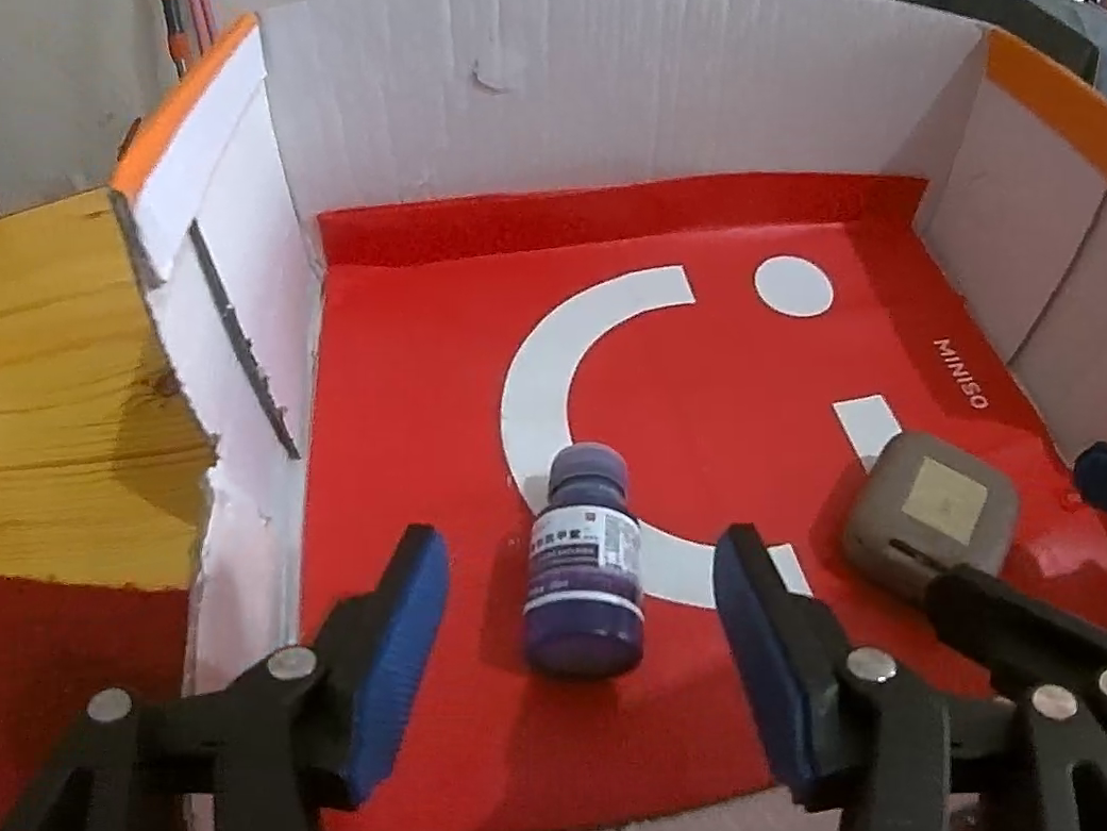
I'd like the distance from the camera to the purple bottle. A rough figure will do. -> Approximately 14 cm.
With the gripper opened to 4.5 cm, will the purple bottle fit between the fingers? -> Yes.
